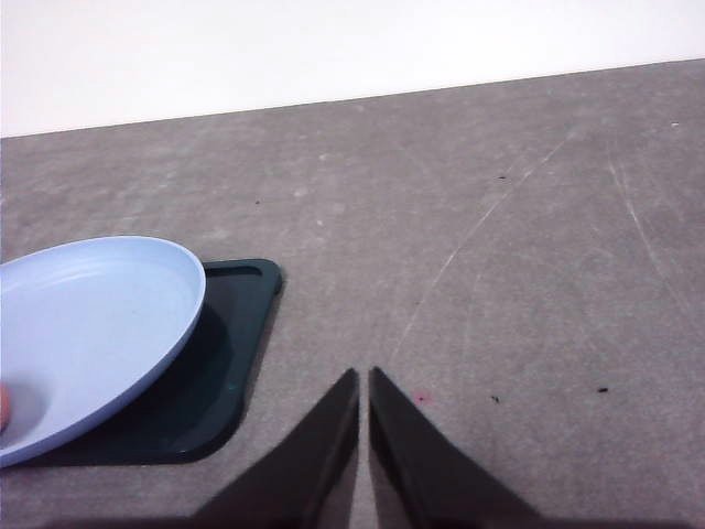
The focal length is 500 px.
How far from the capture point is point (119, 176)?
54.8cm

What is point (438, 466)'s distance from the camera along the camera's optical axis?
0.078m

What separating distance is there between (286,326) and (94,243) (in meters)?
0.170

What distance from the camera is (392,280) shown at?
1.121ft

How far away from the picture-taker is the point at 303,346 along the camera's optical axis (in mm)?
299

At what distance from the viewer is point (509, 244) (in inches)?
14.21

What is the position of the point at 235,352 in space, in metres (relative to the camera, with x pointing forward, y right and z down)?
(0.295, -0.075, 0.052)

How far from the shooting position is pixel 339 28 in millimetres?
623

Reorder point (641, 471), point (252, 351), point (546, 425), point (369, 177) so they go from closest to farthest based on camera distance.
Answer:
point (641, 471) → point (546, 425) → point (252, 351) → point (369, 177)

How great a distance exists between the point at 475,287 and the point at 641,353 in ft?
0.330

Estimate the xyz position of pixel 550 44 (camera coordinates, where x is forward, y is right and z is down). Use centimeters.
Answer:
(63.6, 23.9, -27.8)

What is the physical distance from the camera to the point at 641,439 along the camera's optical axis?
0.225m

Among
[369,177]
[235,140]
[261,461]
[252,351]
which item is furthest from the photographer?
[235,140]

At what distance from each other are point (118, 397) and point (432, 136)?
416 millimetres

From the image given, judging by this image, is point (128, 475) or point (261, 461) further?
point (128, 475)

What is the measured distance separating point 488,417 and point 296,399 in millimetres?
99

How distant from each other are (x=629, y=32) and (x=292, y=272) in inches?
21.82

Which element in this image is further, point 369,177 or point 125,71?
point 125,71

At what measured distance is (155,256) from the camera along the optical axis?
357 mm

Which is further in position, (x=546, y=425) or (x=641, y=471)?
(x=546, y=425)

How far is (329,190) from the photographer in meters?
0.466

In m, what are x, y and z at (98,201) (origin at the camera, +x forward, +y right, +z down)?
(0.504, -0.265, -0.063)

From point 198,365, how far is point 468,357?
0.505ft
